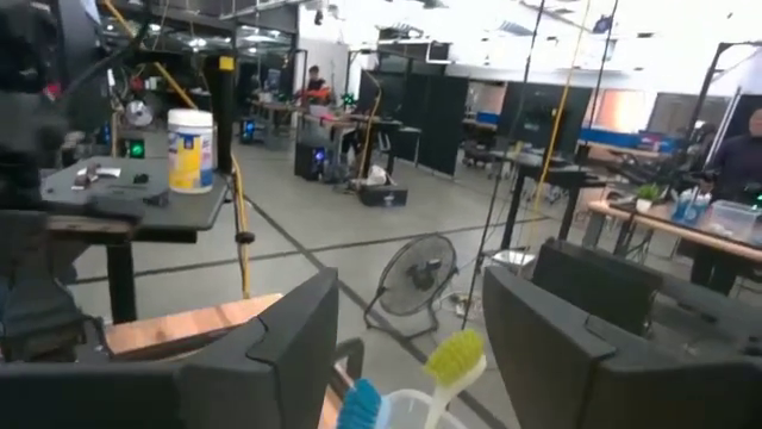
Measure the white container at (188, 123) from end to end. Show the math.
Real size ≈ 21.5 cm
Endpoints: (191, 110), (191, 193)
Apparent size = 193 - 110 = 83 px
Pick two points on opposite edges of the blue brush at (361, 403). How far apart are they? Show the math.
Real size ≈ 4.2 cm
Endpoints: (343, 403), (385, 403)
Apparent size = 385 - 343 = 42 px
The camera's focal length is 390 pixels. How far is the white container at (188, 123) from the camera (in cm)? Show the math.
Depth = focal length × real size / apparent size = 390 × 21.5 / 83 = 101.0 cm
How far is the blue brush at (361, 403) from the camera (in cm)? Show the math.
Depth = focal length × real size / apparent size = 390 × 4.2 / 42 = 39.0 cm
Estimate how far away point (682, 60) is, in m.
4.552
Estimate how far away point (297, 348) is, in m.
0.066
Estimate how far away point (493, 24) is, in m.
5.146
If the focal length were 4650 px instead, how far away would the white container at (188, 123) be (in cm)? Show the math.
Depth = focal length × real size / apparent size = 4650 × 21.5 / 83 = 1204.5 cm
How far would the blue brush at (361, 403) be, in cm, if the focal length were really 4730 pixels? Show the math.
Depth = focal length × real size / apparent size = 4730 × 4.2 / 42 = 473.0 cm
